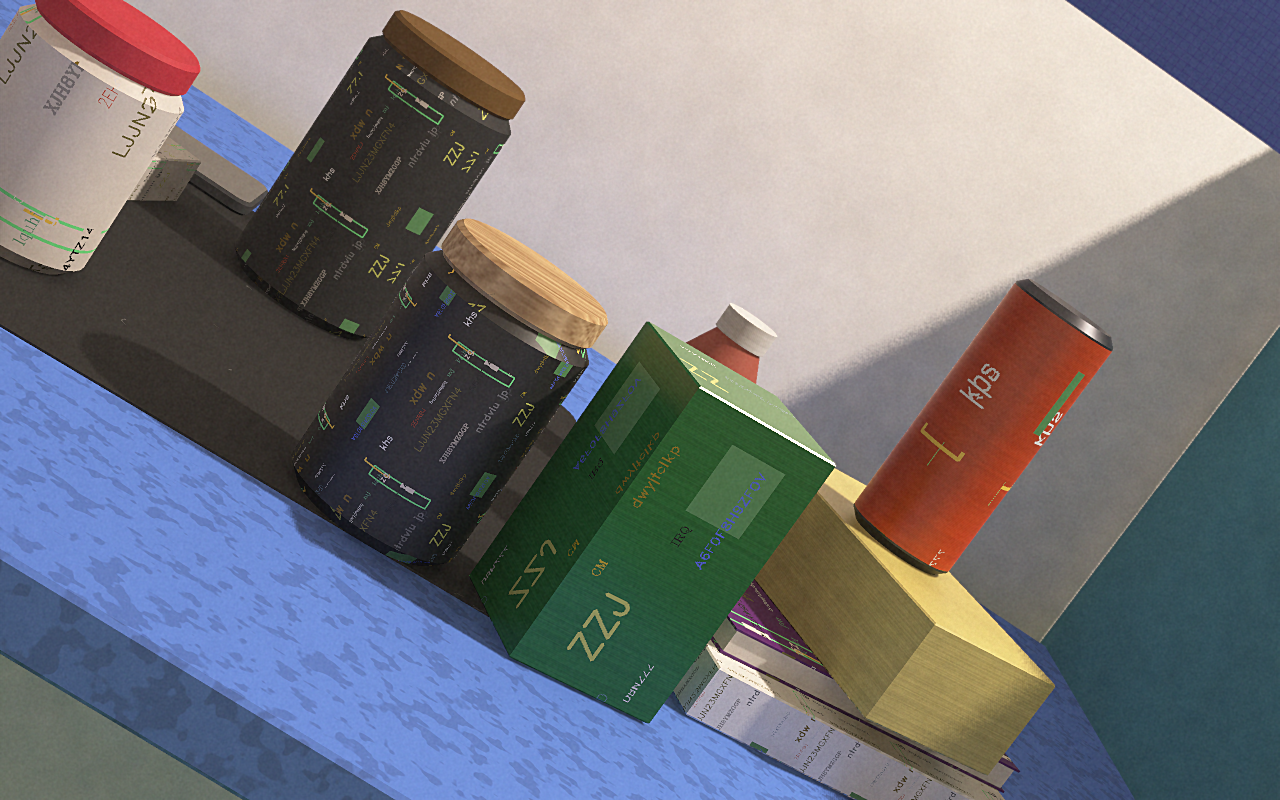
**Question:** Quick check: width of the can? A rough figure will do.
**Answer:** Something like 5cm.

**Question:** What length does the can have? A rough figure will do.
**Answer:** 13cm or so.

**Question:** How far is the can from where the picture was taken? A rough figure will do.
**Answer:** The camera is 105cm from the can.

**Question:** How far from the box at (901, 635) is the can at (982, 427)? A rough figure will do.
**Answer:** My estimate is 11cm.

